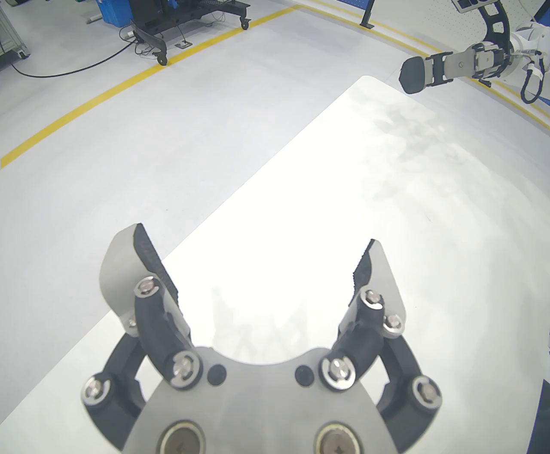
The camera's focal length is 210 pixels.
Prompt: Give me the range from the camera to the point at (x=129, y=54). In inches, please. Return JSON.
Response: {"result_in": 62.7}

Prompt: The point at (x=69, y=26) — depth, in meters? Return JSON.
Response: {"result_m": 1.823}

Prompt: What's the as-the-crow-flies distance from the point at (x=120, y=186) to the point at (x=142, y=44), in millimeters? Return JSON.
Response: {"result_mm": 1537}

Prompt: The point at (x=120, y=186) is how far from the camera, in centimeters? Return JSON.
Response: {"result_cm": 105.0}

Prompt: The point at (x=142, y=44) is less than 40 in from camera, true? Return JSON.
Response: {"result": false}

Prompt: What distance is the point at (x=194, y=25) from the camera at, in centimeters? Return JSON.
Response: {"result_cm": 187.2}

